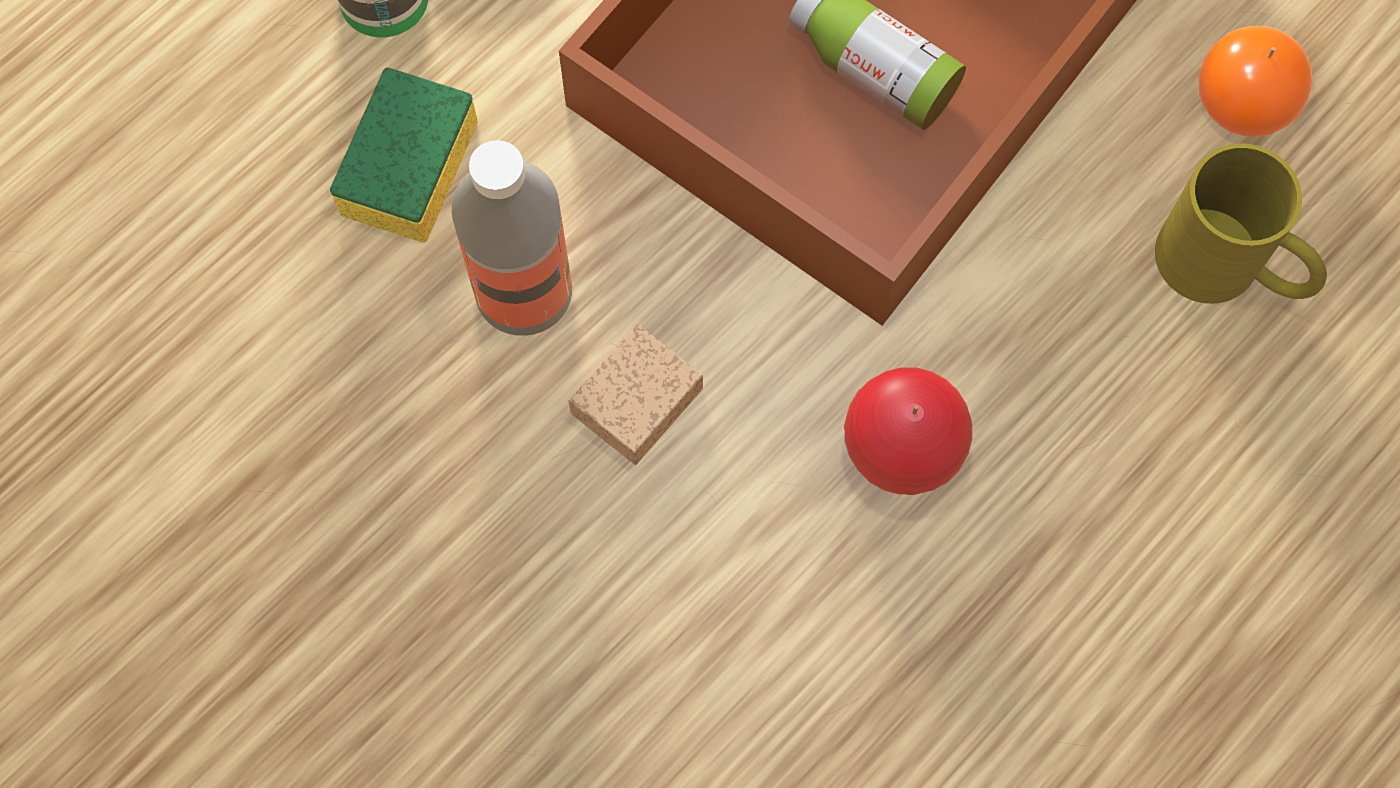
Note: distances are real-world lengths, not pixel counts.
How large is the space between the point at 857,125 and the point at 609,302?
0.206 m

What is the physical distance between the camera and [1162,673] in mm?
1169

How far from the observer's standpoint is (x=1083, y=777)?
3.769ft

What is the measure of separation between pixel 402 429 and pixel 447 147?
184mm

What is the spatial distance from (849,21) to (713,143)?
0.443 feet

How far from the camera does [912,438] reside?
114.4 centimetres

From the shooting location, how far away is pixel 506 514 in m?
1.200

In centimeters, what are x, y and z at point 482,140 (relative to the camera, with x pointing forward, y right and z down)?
(128.4, -14.5, -16.9)

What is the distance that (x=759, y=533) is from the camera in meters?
1.197

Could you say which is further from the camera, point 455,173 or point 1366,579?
point 455,173

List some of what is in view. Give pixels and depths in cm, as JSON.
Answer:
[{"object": "sponge", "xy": [404, 154], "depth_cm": 123.8}, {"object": "bottle", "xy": [881, 56], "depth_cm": 124.9}]

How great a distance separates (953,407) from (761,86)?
0.913 ft

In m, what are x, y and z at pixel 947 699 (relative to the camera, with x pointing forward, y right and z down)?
(1.164, 0.149, 0.184)

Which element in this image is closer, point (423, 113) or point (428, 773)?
point (428, 773)

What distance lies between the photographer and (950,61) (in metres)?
1.250

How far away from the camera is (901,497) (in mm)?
1205

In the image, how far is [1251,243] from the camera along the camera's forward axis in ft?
3.802
